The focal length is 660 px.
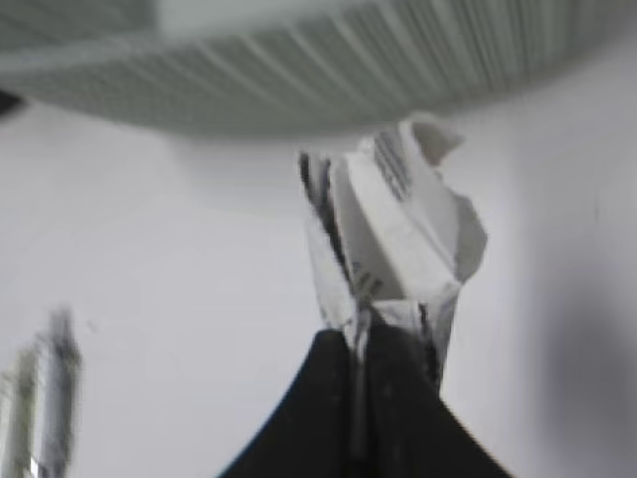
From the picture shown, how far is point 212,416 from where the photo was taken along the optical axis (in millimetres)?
240

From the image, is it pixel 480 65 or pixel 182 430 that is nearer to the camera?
pixel 480 65

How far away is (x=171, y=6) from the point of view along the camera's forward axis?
0.261 metres

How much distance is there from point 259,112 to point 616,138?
0.109 meters

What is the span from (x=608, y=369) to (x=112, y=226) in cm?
18.8

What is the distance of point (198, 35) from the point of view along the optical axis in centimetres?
14.9

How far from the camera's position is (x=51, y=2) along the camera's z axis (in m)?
0.223

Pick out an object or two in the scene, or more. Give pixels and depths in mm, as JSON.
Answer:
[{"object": "crumpled waste paper", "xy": [389, 239], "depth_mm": 118}, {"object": "pale green basket", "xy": [337, 72], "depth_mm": 155}, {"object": "pens", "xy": [34, 462], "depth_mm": 263}]

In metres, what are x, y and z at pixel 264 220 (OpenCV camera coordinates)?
(-0.019, -0.007, 0.242)

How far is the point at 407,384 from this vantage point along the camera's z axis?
9.5cm

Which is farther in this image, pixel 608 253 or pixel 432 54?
pixel 608 253

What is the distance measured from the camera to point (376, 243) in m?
0.118

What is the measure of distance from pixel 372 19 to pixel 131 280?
0.160 m

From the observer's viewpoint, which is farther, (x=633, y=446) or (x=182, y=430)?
(x=182, y=430)

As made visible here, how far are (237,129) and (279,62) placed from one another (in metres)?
0.071

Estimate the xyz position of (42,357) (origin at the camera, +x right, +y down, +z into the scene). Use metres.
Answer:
(-0.108, 0.047, 0.270)

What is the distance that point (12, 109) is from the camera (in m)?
0.289

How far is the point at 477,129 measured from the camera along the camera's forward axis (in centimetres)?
21.7
